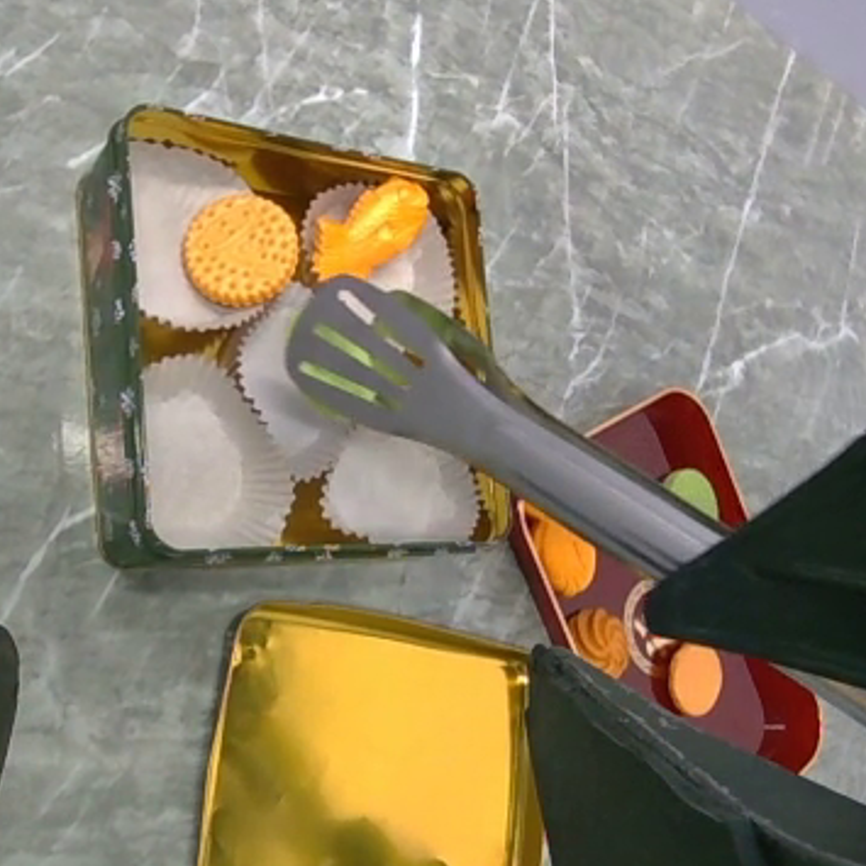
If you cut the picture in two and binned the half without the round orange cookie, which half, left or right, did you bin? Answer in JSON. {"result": "right"}
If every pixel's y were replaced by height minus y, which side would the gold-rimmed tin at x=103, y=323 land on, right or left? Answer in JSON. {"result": "left"}
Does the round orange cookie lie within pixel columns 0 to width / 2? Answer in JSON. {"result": "yes"}
